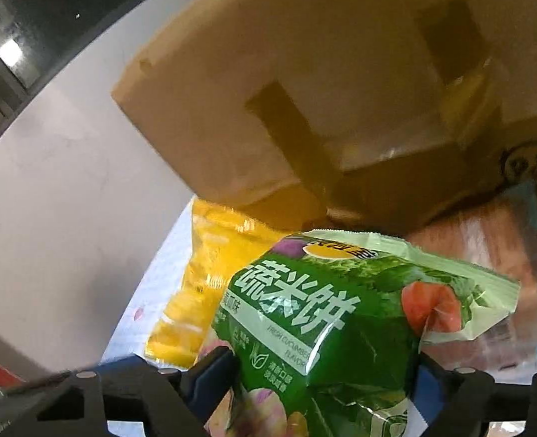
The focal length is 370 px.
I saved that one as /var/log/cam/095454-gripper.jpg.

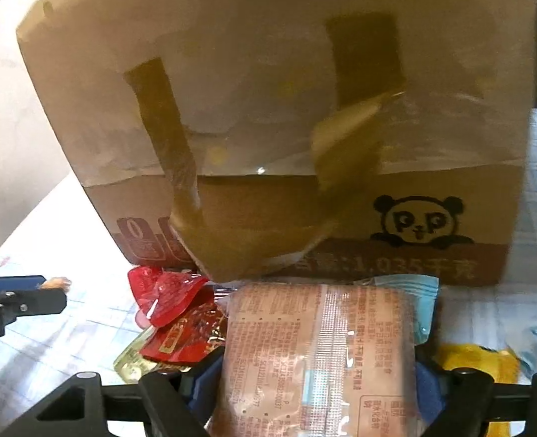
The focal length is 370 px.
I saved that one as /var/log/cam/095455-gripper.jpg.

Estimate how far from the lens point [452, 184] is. roughly 16.3 centimeters
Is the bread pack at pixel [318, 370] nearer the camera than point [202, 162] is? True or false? true
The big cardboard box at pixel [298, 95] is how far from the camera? roughly 16.1 centimeters
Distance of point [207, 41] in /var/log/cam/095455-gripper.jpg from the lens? roughly 15.7 centimeters
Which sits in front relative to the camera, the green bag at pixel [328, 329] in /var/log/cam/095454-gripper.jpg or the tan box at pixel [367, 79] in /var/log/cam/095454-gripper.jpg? the green bag
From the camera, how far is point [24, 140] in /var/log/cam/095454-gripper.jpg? roughly 99.2 centimeters
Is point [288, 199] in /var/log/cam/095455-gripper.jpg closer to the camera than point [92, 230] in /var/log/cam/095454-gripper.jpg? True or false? true
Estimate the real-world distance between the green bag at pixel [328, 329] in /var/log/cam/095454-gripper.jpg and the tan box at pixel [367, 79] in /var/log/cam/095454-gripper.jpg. roughly 13.9 centimeters
